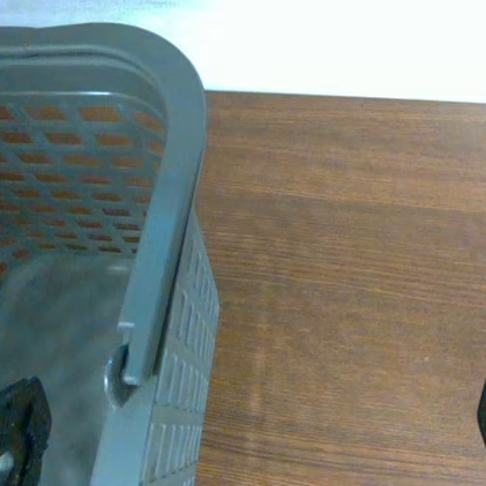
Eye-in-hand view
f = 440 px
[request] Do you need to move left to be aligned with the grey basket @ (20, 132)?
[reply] Yes.
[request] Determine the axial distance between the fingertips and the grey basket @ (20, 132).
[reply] ~0.266 m.
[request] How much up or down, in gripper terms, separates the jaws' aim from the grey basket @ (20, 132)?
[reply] Up: 0.002 m.
